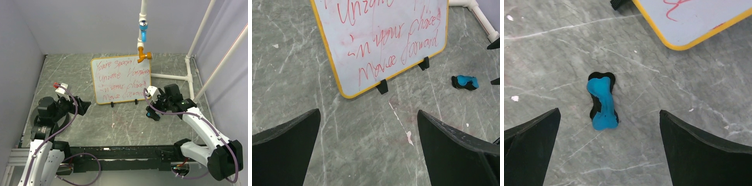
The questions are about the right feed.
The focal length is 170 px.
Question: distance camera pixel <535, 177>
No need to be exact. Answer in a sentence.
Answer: From the lens, pixel <535, 177> is about 11 cm away.

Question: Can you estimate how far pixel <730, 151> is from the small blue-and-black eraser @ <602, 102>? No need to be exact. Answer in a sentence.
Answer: Measured point to point, the small blue-and-black eraser @ <602, 102> and pixel <730, 151> are 17 cm apart.

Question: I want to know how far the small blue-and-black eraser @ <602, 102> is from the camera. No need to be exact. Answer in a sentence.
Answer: From the lens, the small blue-and-black eraser @ <602, 102> is about 22 cm away.

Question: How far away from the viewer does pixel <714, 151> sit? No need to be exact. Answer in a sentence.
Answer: The distance between the lens and pixel <714, 151> is 7 cm.

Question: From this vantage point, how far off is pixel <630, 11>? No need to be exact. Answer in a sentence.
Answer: Measured from the camera, pixel <630, 11> is 23 cm away.

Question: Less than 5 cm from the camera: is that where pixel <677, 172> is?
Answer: no

